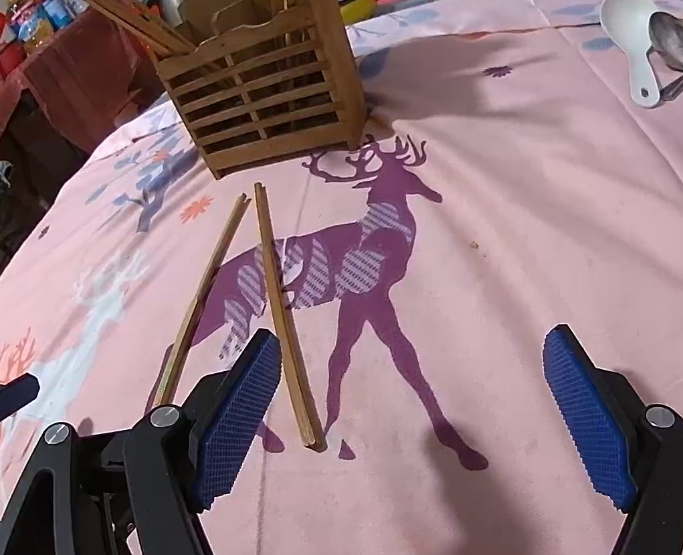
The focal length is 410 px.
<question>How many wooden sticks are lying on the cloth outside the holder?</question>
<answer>There are two wooden sticks lying on the cloth.</answer>
<question>Distance of the metal spoon located at (673, 42) from camera < 500 mm?</question>
<answer>Yep.</answer>
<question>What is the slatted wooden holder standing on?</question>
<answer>The pink printed cloth</answer>
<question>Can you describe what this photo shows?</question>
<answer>A pink cloth printed with deer, plants and small flowers covers a surface, with a slatted wooden holder standing on it near the top. Thin wooden sticks lie across a purple deer print, and a white spoon is at the top right. Black gripper fingers with blue pads reach in from the bottom.</answer>
<question>distance camera the spot at (326, 129)
A rough figure will do. Reply in plain English.</question>
<answer>Roughly 297 mm.</answer>
<question>Does the camera see the spot at (435, 27) at a greater distance than the spot at (380, 321)?</question>
<answer>Yep.</answer>
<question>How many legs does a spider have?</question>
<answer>A spider has eight legs.</answer>
